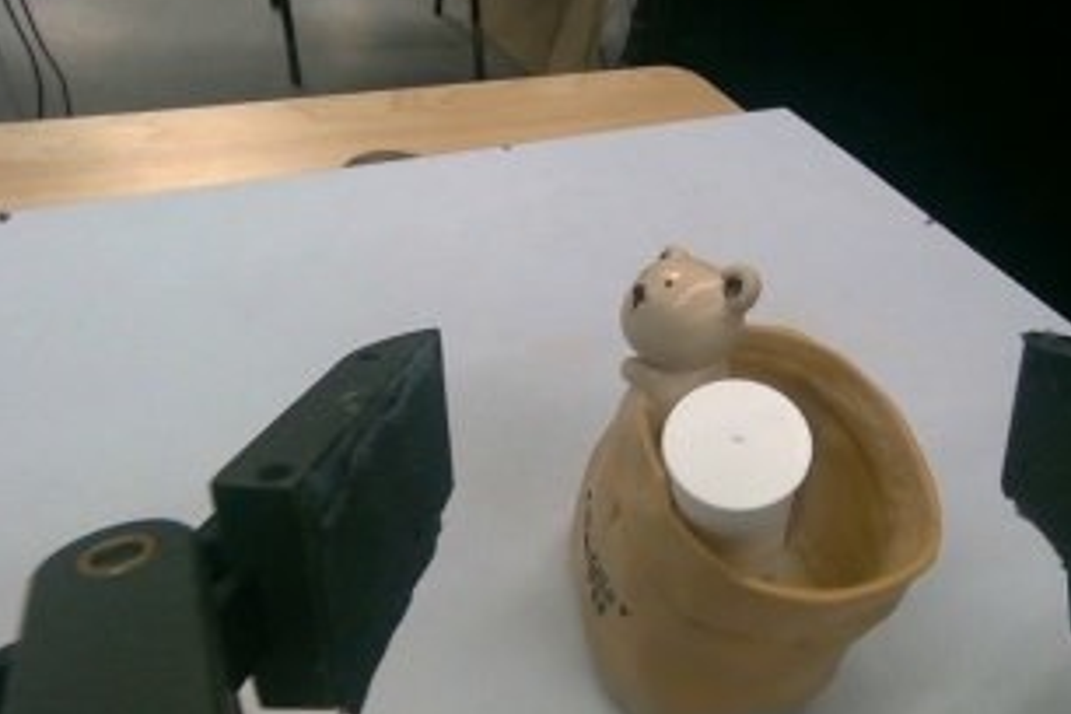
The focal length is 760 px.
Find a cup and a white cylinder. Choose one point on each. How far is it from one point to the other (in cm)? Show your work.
Cup: at (733, 628), depth ≈ 15.0 cm
White cylinder: at (736, 460), depth ≈ 13.6 cm
Gap across the image ≈ 3.5 cm
Depth gap = 15.0 - 13.6 = 1.4 cm
Distance = √(gap across the image² + depth gap²) = √(3.5² + 1.4²) = 3.8 cm
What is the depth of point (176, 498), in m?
0.210
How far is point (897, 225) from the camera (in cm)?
40.8
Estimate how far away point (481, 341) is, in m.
0.279
